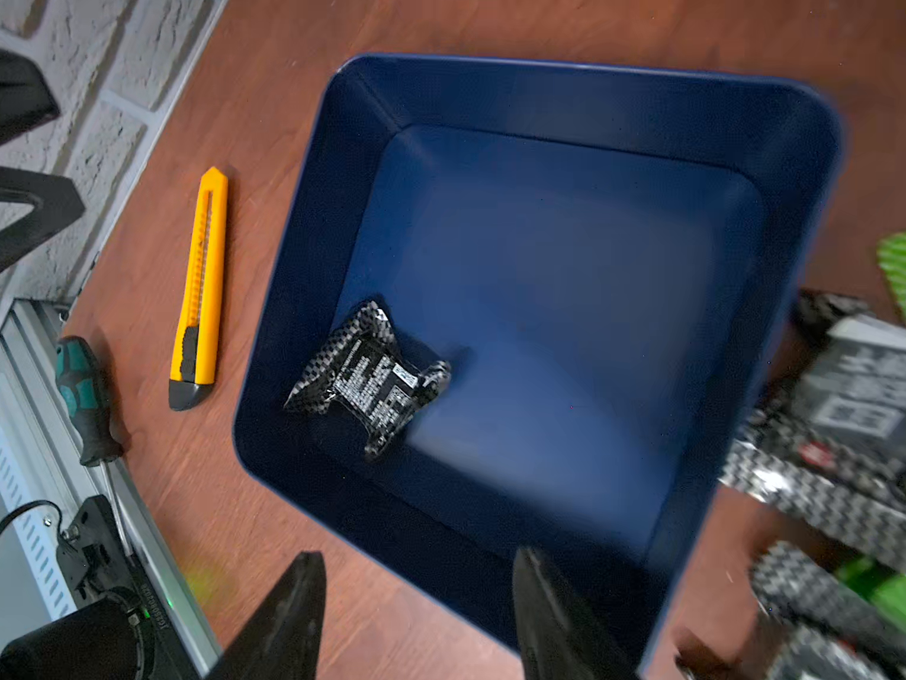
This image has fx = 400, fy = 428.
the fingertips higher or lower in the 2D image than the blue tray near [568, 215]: lower
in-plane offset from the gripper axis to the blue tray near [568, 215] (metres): 0.065 right; 0.057 up
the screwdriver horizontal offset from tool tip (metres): 0.280 left
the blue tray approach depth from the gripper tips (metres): 0.133
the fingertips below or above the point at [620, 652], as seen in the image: above
